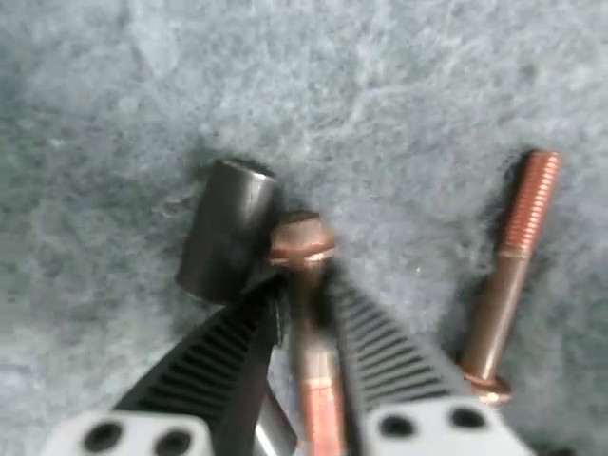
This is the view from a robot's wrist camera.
Find the depth of the copper bolt at x=304, y=249. Report lengths in centimetres.
10.5 cm, roughly.
For this image, determine the depth of the black sleeve at x=229, y=231. Report lengths in centimetres.
Maybe 10.3 cm.
closest to cam between the surface at x=423, y=408 and the surface at x=121, y=18?
The surface at x=423, y=408 is nearer.
Guess how far the surface at x=489, y=63 is from the lens. Report lengths in centimetres.
Approximately 11.0 cm.
which is deeper the surface at x=11, y=425 or the surface at x=259, y=179
The surface at x=11, y=425 is the farther one.
Depth estimate for the surface at x=48, y=263, please. Report lengths in centimetres.
I'd say 11.3 cm.
